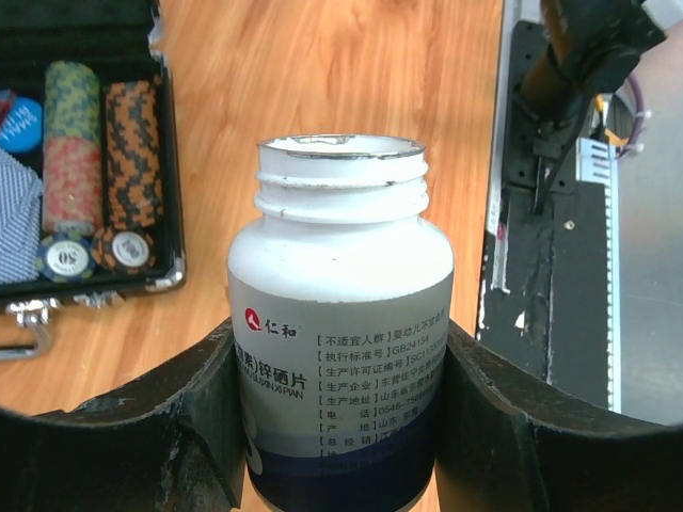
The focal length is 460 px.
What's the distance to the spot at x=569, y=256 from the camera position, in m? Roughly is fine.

0.42 m

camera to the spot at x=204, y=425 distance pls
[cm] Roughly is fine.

8 cm

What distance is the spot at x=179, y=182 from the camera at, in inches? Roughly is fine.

15 in

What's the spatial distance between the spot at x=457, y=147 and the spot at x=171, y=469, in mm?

420 mm

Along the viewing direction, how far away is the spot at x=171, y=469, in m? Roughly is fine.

0.06 m

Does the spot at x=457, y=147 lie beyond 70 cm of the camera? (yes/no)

no

